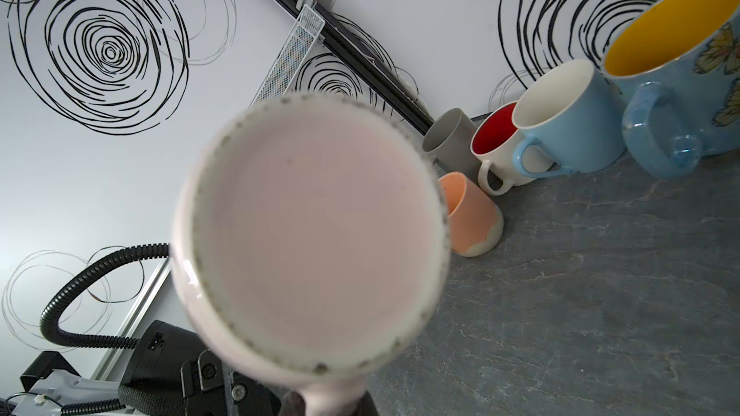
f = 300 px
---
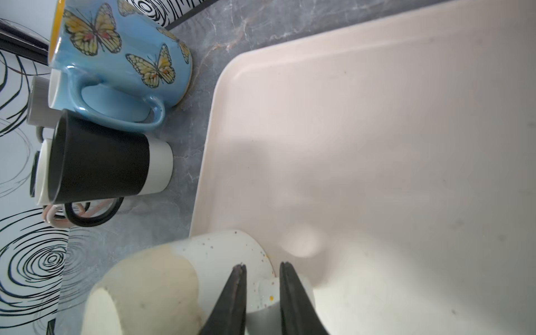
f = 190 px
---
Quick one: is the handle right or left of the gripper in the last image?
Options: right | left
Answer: left
